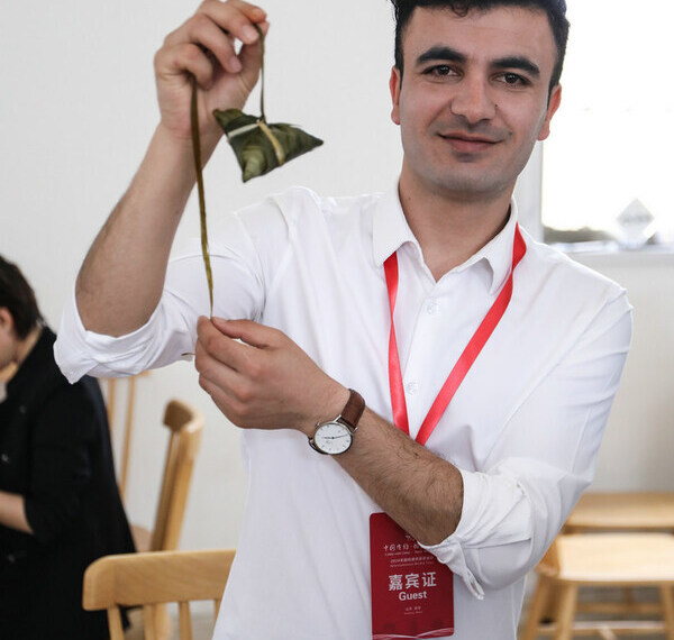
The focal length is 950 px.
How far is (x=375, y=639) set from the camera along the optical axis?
4.08ft

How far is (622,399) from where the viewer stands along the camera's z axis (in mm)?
3408

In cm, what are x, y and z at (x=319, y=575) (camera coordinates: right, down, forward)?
(-2, 34, 126)

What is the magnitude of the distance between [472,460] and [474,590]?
0.17 meters

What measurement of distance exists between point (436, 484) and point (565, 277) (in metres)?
0.40

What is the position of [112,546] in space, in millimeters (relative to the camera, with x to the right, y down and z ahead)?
(-522, 527, 2211)

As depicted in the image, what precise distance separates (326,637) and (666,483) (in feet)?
8.19

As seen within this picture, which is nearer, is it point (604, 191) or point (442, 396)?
point (442, 396)

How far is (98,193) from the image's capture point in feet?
11.0

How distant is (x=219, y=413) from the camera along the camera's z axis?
3.40 meters

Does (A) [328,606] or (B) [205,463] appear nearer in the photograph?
(A) [328,606]

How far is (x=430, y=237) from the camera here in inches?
53.0

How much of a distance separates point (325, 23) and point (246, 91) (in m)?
2.45

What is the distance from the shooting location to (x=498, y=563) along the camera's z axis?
117cm

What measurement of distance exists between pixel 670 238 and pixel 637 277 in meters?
0.22

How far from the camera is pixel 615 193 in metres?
3.47

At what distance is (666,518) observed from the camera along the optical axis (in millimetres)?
2936

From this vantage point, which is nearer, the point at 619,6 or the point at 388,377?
the point at 388,377

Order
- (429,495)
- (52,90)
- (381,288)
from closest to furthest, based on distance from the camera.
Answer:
(429,495), (381,288), (52,90)

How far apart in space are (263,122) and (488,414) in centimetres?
56

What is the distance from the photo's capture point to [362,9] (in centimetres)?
330

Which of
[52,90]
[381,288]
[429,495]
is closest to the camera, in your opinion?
[429,495]

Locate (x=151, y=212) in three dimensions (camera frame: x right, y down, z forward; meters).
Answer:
(-0.20, -0.11, 1.00)
